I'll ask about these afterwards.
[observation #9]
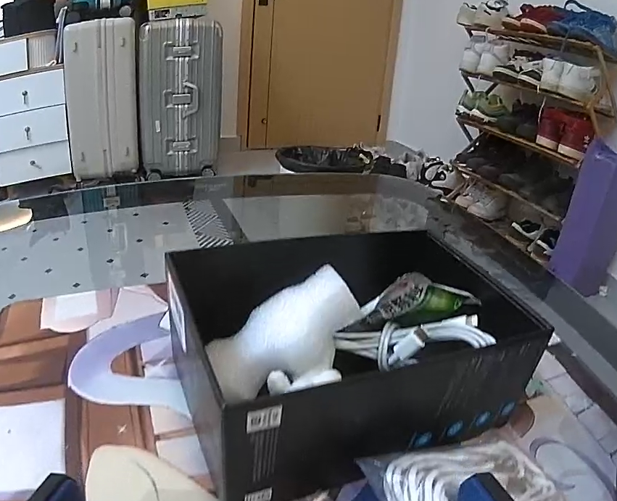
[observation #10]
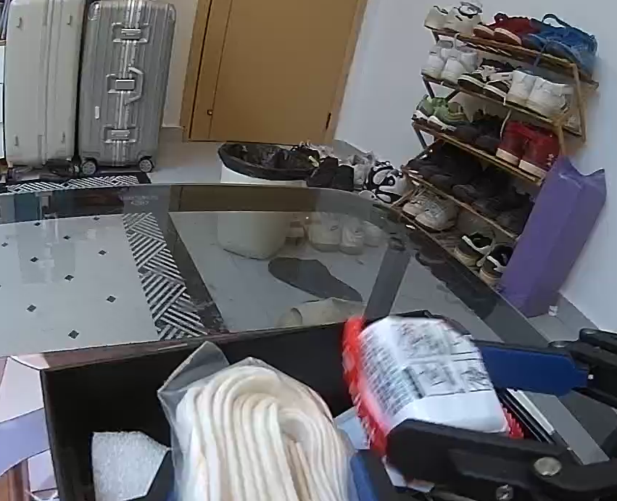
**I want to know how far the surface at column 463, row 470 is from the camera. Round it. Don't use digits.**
ten centimetres

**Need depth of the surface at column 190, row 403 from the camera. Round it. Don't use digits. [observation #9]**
twenty-one centimetres

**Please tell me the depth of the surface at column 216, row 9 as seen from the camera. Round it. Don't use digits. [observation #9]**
two hundred seven centimetres

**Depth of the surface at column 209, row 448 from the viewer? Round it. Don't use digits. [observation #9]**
seventeen centimetres

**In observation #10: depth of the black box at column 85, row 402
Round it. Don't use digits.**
thirteen centimetres

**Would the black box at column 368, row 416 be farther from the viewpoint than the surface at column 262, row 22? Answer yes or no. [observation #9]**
no

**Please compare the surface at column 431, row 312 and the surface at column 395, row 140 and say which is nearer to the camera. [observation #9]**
the surface at column 431, row 312

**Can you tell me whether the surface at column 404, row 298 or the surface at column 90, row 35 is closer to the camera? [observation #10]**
the surface at column 404, row 298

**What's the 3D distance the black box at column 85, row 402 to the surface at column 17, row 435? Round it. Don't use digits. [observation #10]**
eight centimetres

